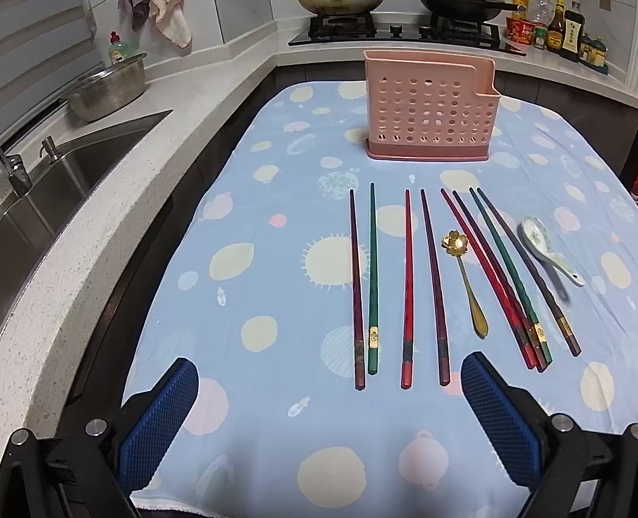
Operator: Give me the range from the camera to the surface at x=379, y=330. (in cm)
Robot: 25.7cm.
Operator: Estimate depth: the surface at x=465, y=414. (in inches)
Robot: 7.9in.
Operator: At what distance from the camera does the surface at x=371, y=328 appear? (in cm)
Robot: 25.4cm.
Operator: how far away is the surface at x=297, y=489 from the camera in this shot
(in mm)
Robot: 179mm.
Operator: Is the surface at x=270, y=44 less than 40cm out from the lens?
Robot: Nope.
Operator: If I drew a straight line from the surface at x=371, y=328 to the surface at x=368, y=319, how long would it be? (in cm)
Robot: 1.4cm.
